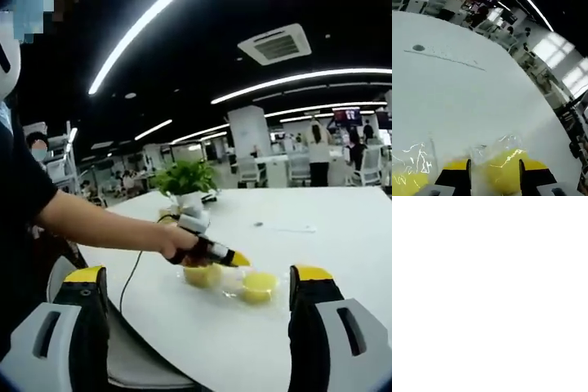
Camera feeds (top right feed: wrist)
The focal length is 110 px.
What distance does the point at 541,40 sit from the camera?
14.944ft

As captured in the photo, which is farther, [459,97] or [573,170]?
[573,170]

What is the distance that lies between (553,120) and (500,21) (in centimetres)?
349.7

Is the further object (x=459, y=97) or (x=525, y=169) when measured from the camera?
(x=459, y=97)

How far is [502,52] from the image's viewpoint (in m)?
0.821

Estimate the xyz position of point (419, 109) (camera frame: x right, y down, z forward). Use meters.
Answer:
(-0.119, 0.017, 0.159)

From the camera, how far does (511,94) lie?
0.386 metres

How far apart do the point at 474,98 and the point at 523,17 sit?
6.890m

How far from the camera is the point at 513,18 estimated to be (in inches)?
109.74

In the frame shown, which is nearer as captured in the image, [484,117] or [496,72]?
[484,117]

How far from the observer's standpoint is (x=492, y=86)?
34.8 centimetres

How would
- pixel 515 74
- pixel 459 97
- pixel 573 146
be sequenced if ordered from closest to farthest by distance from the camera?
pixel 459 97 < pixel 573 146 < pixel 515 74

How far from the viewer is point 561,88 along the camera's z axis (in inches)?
152.16

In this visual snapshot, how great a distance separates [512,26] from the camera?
266.2 cm

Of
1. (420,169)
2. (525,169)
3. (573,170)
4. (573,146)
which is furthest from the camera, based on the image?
(573,146)

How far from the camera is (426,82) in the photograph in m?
0.205

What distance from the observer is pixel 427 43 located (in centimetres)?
30.3

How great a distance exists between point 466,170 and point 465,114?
0.457ft

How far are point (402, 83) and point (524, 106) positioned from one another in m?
0.375

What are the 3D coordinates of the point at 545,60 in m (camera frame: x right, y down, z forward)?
(2.492, -1.762, 4.398)

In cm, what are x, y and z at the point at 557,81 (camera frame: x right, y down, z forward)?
(282.3, -77.5, 396.8)

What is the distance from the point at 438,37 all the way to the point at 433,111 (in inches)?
14.35

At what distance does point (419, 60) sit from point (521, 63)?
4.647 m
